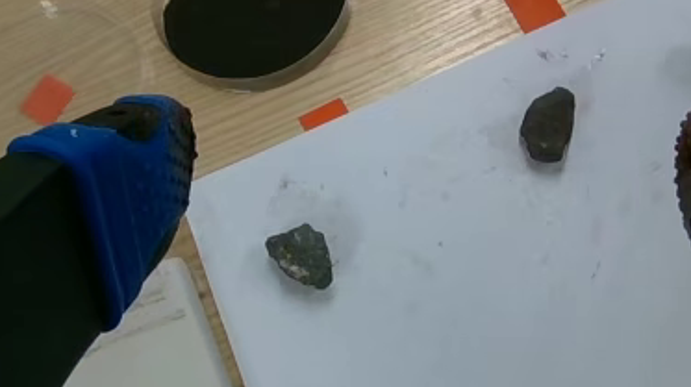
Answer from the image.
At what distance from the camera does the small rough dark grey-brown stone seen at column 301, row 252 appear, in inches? 10.5
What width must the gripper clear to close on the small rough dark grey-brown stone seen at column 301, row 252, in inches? 0.7
